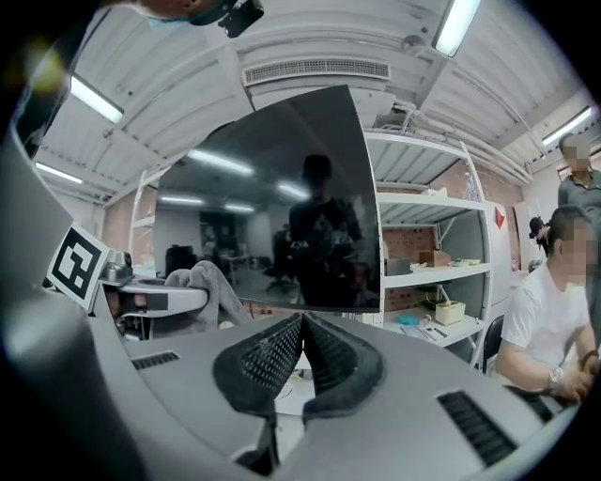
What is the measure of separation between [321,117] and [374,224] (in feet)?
1.233

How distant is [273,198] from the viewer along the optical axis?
405 millimetres

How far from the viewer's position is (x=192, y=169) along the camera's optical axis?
0.556 metres

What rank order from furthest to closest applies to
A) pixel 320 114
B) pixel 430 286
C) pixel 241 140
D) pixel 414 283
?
pixel 430 286, pixel 414 283, pixel 241 140, pixel 320 114

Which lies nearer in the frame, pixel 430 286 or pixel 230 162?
pixel 230 162

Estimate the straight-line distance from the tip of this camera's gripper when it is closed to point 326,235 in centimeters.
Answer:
27.3

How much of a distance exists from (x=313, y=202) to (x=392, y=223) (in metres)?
1.326

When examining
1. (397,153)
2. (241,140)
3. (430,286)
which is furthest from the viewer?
(430,286)

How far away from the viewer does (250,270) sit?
1.392ft

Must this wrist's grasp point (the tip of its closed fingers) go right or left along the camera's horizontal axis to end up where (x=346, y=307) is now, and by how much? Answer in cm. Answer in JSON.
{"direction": "right", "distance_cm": 11.5}

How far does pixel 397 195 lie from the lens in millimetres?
704

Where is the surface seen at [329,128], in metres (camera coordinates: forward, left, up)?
(0.359, -0.073, 0.355)

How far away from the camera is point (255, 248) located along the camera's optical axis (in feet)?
1.376

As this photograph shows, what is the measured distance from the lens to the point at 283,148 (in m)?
0.401

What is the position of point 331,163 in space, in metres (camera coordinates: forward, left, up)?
(0.358, -0.071, 0.224)

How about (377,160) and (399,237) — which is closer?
(377,160)

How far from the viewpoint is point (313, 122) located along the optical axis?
14.68 inches

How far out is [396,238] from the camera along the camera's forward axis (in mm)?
1359

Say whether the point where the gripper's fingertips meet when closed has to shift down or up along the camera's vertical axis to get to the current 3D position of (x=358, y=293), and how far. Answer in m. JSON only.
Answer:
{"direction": "down", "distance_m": 0.068}

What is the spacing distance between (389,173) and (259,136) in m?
1.292

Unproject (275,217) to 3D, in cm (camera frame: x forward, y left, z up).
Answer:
(40.2, 8.5, 8.0)

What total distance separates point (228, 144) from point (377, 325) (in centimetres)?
109.3

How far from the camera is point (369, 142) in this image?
2.689 ft

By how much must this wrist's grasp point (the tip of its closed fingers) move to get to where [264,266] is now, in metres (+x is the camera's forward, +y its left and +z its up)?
(0.302, 0.113, -0.009)

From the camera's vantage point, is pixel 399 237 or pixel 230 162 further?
pixel 399 237

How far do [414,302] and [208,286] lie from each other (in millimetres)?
1796

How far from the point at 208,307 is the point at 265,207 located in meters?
0.316
